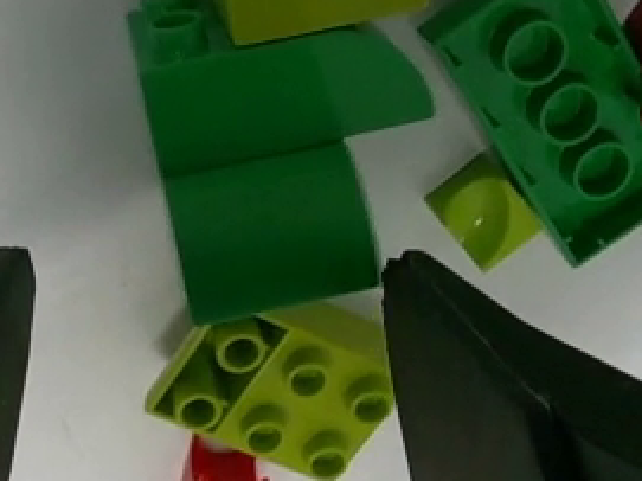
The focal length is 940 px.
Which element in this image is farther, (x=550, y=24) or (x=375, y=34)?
(x=550, y=24)

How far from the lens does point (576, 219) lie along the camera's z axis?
0.20 meters

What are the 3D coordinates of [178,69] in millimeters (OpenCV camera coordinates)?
(-22, -27, 143)

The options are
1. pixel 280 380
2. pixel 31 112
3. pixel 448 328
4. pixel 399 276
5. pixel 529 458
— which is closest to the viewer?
pixel 529 458

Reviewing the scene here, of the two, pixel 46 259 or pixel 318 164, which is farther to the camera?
pixel 46 259

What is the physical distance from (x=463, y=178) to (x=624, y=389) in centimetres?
10.6

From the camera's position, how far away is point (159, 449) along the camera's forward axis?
0.22m

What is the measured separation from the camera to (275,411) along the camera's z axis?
19.5 cm

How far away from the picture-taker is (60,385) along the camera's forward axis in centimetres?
20.3

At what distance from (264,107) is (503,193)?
66mm

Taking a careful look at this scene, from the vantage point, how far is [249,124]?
5.91 inches

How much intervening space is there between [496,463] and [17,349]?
0.08 metres

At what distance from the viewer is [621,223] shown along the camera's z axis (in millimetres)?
203

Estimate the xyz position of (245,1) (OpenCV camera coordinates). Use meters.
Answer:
(-0.012, -0.037, 0.140)

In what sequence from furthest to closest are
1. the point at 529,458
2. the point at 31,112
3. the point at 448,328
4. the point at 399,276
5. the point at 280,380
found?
the point at 280,380
the point at 31,112
the point at 399,276
the point at 448,328
the point at 529,458

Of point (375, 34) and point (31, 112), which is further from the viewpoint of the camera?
point (31, 112)

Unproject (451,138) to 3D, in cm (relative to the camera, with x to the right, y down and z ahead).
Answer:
(2.7, -2.1, 19.6)

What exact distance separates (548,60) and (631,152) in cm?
3.0

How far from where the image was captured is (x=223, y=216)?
0.15 m

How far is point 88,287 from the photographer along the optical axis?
0.633ft

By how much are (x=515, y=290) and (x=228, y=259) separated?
0.305ft

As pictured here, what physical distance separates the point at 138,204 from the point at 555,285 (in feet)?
0.32

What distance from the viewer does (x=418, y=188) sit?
0.657ft
